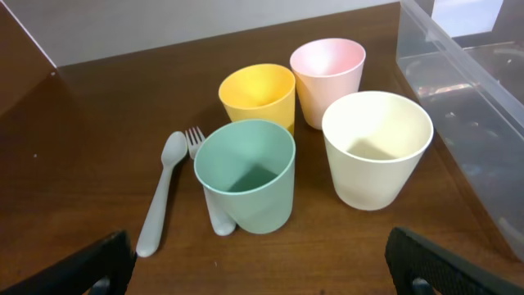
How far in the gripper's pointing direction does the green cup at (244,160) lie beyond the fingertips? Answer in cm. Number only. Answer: 15.0
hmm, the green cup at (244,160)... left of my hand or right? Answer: left
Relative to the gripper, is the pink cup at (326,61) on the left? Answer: no
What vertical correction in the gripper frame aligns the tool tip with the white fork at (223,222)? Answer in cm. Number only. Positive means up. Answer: -10.2
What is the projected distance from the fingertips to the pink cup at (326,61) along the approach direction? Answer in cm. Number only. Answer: 25.3
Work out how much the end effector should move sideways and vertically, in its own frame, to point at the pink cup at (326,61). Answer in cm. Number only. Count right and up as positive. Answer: (7.4, 2.6)
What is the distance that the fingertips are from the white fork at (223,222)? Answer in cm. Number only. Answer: 16.6
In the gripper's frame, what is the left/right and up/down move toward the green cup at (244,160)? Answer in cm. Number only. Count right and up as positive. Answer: (-1.7, -4.9)
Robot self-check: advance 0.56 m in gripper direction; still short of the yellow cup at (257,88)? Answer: no
